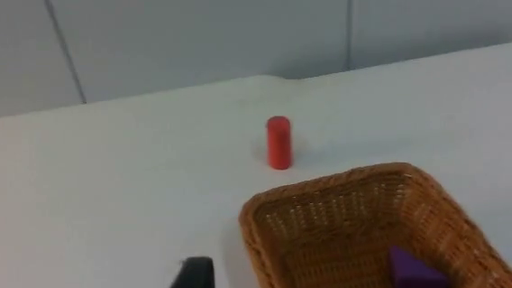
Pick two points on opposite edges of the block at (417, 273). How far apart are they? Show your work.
Actual size ≈ 4.2 cm
Edges: (392, 273), (442, 273)
Apparent size = 442 − 392 = 50 px
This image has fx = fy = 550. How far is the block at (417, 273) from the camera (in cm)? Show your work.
Distance from the camera = focal length × actual size ÷ apparent size = 550 × 4.2 ÷ 50 = 46.2 cm
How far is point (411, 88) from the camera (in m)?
0.789
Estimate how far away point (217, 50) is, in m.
0.816
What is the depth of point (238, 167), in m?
0.680
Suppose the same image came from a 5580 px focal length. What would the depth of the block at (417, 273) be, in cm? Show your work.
Distance from the camera = focal length × actual size ÷ apparent size = 5580 × 4.2 ÷ 50 = 468.7 cm
